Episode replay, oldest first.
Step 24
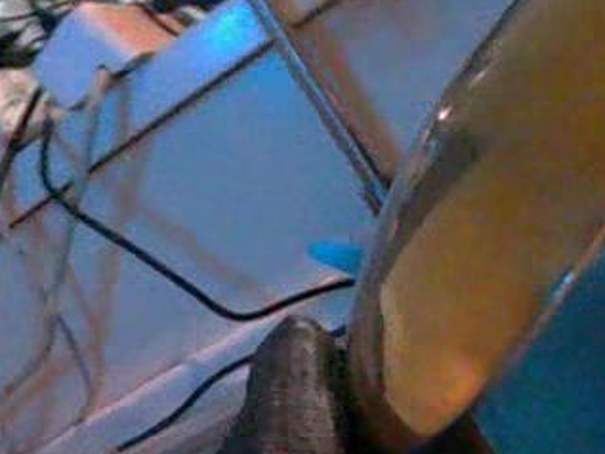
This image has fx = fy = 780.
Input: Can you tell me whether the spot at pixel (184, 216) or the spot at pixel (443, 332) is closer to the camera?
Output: The spot at pixel (443, 332)
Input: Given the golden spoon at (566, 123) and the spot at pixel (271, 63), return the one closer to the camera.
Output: The golden spoon at (566, 123)
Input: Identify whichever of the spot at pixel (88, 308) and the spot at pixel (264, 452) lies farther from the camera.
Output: The spot at pixel (88, 308)
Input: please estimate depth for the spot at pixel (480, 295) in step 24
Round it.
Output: Roughly 6 centimeters
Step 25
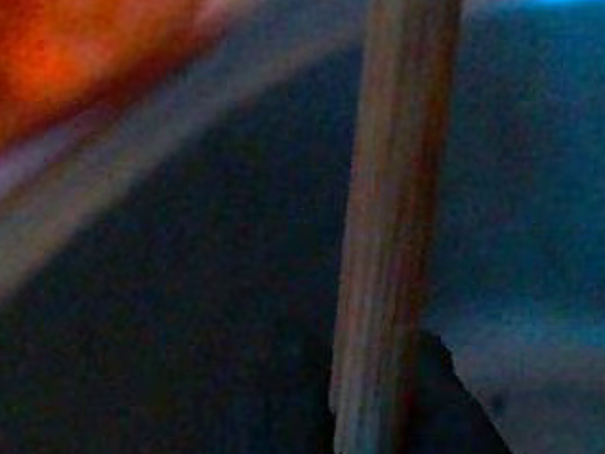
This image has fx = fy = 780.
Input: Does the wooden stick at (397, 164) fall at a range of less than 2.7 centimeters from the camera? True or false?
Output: False
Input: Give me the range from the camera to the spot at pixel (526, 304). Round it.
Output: Roughly 33 centimeters
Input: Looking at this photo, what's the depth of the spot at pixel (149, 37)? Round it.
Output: Roughly 30 centimeters
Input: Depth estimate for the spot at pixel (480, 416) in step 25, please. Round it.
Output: Roughly 7 centimeters
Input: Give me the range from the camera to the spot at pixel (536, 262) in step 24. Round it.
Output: Roughly 6 centimeters
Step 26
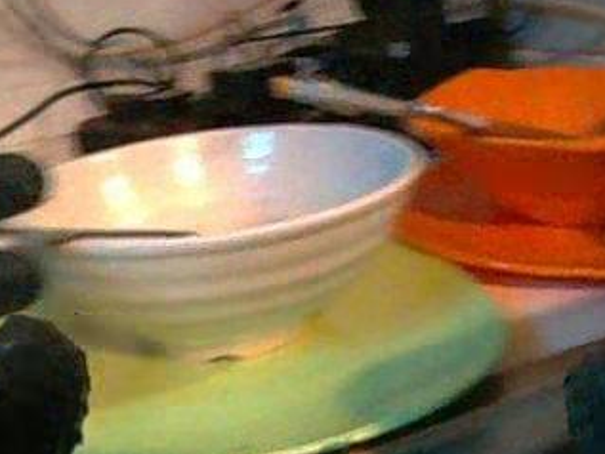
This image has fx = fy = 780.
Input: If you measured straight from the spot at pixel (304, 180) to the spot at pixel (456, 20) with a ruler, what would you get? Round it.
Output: Roughly 42 centimeters
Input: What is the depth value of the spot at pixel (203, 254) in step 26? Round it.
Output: Roughly 23 centimeters
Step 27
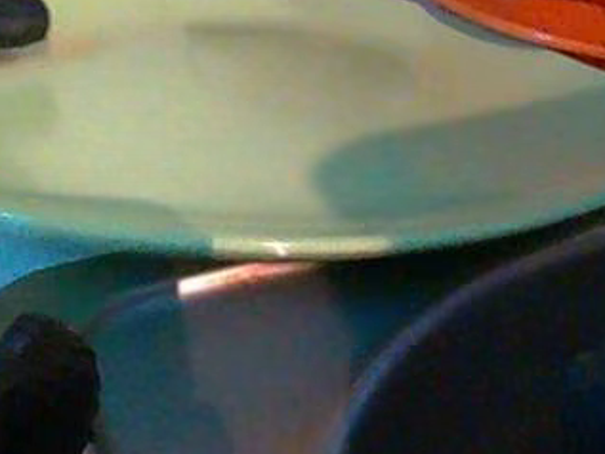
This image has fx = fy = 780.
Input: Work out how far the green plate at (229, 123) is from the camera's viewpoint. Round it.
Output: Roughly 23 centimeters
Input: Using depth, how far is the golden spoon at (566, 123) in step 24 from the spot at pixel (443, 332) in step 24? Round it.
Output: Roughly 2 centimeters
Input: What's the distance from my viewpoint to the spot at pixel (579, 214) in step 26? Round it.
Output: Roughly 37 centimeters
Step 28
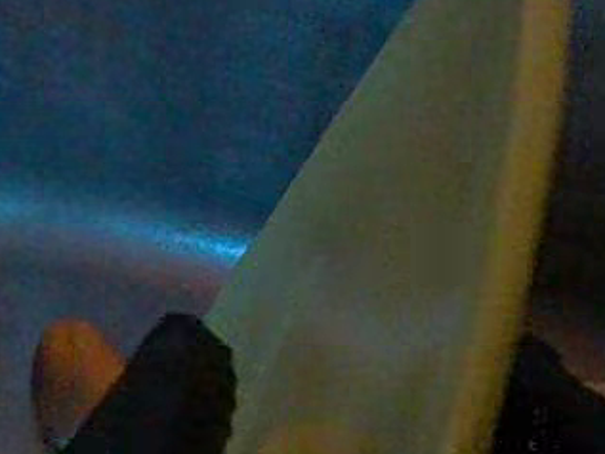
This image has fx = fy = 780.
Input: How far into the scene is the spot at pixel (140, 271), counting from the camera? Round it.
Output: Roughly 33 centimeters
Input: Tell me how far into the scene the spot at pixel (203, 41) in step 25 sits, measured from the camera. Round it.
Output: Roughly 30 centimeters
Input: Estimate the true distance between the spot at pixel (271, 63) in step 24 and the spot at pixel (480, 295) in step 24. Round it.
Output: Roughly 46 centimeters
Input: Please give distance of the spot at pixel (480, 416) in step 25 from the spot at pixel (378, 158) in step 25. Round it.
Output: Roughly 3 centimeters
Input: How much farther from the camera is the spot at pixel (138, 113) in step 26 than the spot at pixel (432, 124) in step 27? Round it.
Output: 45 centimeters
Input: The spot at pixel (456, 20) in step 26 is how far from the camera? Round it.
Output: Roughly 71 centimeters
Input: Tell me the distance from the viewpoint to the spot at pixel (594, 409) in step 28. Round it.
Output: Roughly 7 centimeters
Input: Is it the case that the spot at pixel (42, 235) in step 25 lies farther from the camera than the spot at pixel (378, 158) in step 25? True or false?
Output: True
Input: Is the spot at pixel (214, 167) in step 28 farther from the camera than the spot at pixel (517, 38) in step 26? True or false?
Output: False
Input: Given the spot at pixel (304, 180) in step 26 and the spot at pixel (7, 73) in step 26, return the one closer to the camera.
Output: The spot at pixel (304, 180) in step 26
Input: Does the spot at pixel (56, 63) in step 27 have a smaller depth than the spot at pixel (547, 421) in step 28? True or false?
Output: False
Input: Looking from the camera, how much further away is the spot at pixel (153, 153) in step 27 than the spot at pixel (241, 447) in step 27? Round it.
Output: Roughly 7 centimeters
